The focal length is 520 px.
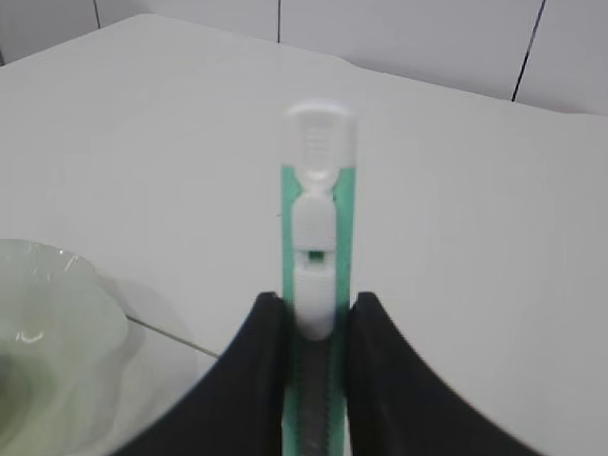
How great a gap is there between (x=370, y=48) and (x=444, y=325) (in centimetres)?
56.6

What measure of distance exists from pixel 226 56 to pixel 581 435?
2.407ft

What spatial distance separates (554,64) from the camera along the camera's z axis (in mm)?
714

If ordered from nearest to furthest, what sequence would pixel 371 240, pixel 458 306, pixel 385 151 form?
pixel 458 306
pixel 371 240
pixel 385 151

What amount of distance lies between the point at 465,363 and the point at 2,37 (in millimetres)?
1443

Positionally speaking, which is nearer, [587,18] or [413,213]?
[413,213]

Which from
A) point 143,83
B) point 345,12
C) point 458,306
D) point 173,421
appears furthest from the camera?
point 345,12

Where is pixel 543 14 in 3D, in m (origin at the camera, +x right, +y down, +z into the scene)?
(0.326, -0.292, 0.687)

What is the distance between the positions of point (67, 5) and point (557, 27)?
1013mm

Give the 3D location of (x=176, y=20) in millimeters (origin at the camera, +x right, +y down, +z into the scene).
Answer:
(-249, -406, 1003)

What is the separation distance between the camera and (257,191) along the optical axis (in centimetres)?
55.7

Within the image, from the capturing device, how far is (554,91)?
734 mm

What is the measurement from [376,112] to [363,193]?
20.4cm

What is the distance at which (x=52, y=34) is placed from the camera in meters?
1.233

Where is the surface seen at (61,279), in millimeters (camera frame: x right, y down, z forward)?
(-176, 37, 386)

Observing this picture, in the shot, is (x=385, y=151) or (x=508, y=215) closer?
(x=508, y=215)

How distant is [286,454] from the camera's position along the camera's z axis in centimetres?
12.3

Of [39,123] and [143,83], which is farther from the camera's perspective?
[143,83]

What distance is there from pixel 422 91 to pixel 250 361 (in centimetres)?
74.7

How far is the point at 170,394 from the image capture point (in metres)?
0.361

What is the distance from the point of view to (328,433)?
12.1cm

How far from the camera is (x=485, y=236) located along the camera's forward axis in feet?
1.660

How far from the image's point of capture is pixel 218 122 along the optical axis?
674 millimetres
